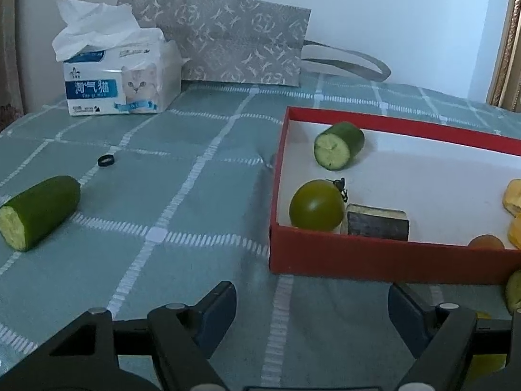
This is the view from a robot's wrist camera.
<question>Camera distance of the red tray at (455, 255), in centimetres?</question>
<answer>approximately 18.9 centimetres</answer>
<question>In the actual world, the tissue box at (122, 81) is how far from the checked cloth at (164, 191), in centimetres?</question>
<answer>approximately 18.7 centimetres</answer>
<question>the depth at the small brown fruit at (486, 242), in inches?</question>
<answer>approximately 8.2 inches</answer>
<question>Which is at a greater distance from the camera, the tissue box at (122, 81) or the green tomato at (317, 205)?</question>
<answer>the tissue box</answer>
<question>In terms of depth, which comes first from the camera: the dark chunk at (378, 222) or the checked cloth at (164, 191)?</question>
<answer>the dark chunk</answer>
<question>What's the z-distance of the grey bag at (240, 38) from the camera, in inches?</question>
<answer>approximately 18.0 inches</answer>
